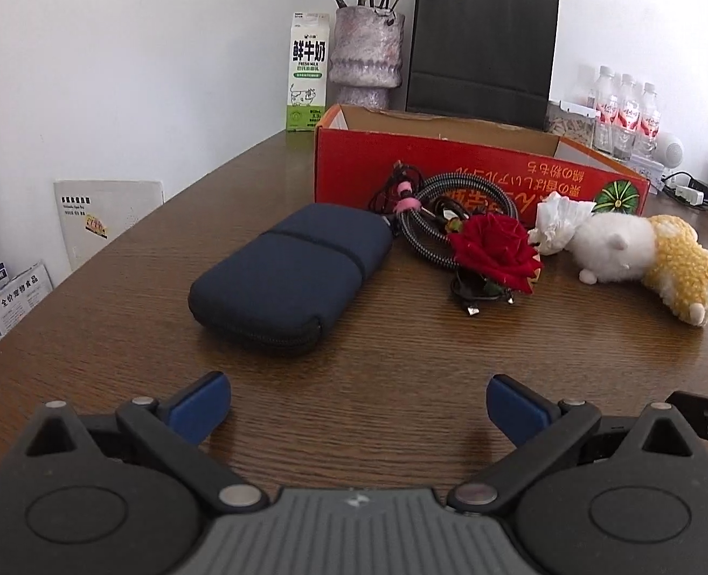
Q: the depth at pixel <286, 267>?
A: 19.7 cm
B: 38.8 cm
A: A
Q: Work out whether pixel <646, 57> or pixel <384, 313> is the more distant one.
A: pixel <646, 57>
B: pixel <384, 313>
A: A
Q: Which of the two, pixel <661, 368> or pixel <549, 173>, is further from the camera?
A: pixel <661, 368>
B: pixel <549, 173>
A: B
